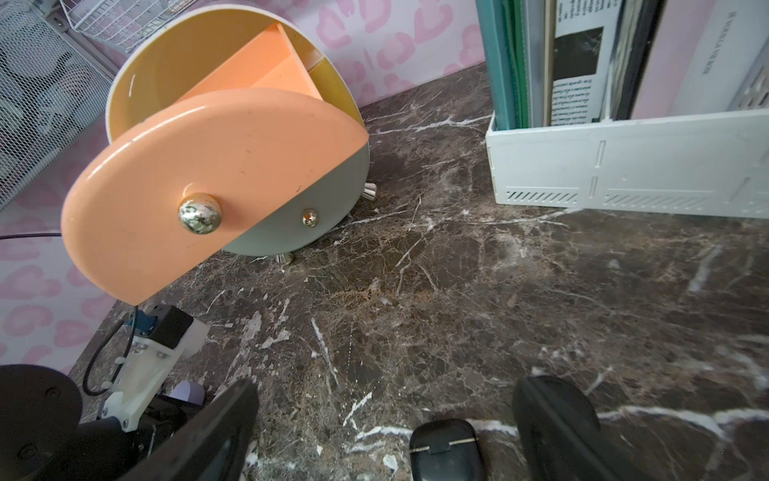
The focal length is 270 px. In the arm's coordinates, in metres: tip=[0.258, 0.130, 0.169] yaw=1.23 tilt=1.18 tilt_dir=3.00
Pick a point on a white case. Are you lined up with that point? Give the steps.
White case: pixel (687, 164)
Going straight down, the gripper lands at: (465, 434)
Gap right in the picture: about 0.186 m
Gap up in the picture: about 0.137 m
Picture right, in the arm's axes = (cos(yaw), sin(yaw)) = (cos(1.23), sin(1.23)) = (0.334, 0.942)
Picture up, in the arm's axes = (-sin(yaw), cos(yaw)) = (-0.942, 0.334)
Move = gap right * picture right + gap up * picture up = 0.186 * (0.334, 0.942) + 0.137 * (-0.942, 0.334) = (-0.067, 0.221) m
New position = tip + move = (0.258, 0.130) + (-0.067, 0.221) = (0.191, 0.351) m
Distance to move = sqrt((-0.067)^2 + 0.221^2) = 0.231 m
Lined up (within 0.02 m)? 0.231 >= 0.02, so no
